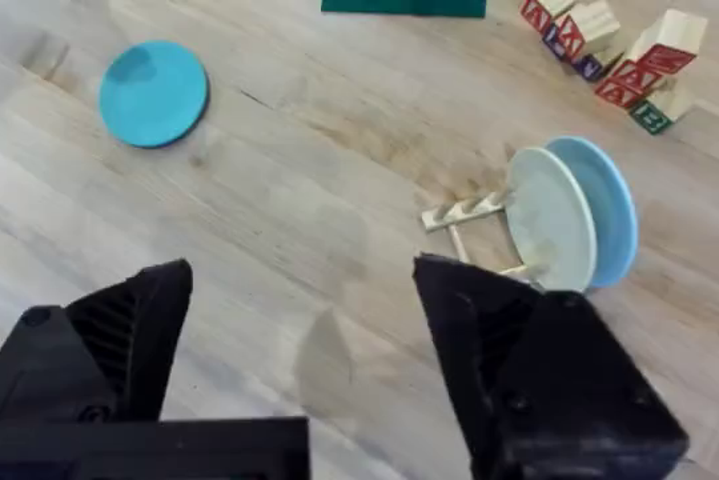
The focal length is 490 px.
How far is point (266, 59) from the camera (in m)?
0.493
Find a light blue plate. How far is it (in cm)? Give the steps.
Location: (591, 166)
Opposite edges: (577, 137), (623, 276)
Size in the image = √((623 - 577)² + (276 - 137)²) = 146 px
Real size ≈ 9.9 cm
Distance = focal length · real size / size in the image = 490 · 9.9 / 146 = 33.2 cm
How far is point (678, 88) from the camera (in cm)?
40.4
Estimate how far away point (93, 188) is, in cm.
49.2
